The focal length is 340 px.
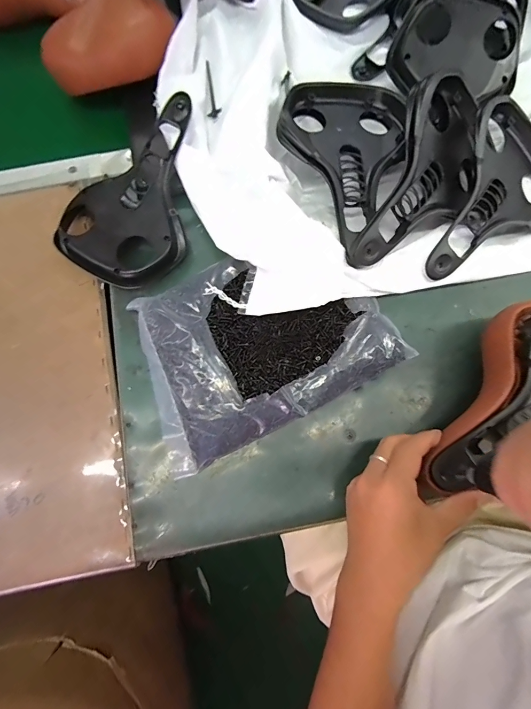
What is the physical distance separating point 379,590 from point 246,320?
300 mm

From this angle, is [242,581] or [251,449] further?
[242,581]

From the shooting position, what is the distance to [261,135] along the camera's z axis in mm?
421

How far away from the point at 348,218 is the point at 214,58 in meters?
0.32

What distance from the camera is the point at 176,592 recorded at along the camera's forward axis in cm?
93.1

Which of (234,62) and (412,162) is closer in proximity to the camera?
(412,162)

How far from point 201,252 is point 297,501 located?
0.33m

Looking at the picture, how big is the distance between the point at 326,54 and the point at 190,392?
502 millimetres

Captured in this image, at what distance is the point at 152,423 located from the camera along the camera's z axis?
409 mm

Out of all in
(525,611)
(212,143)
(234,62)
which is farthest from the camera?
(234,62)

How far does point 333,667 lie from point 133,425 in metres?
0.30

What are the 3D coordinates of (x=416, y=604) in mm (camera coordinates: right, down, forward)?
(169, 279, 378)

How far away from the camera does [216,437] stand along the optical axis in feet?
1.22

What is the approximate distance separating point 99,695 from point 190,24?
3.161ft

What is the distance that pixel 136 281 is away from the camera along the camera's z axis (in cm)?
43.6

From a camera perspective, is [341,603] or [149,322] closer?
[341,603]

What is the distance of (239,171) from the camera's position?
42.7 centimetres

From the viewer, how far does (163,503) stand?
37.6 cm

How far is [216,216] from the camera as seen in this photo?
0.43 meters

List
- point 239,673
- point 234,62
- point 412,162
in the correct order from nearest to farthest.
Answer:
point 412,162, point 234,62, point 239,673

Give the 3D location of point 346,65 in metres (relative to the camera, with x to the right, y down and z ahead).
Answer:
(0.115, -0.412, 0.483)

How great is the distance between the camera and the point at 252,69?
1.553ft

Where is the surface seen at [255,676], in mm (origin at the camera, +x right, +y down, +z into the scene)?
(-27, 831, 875)
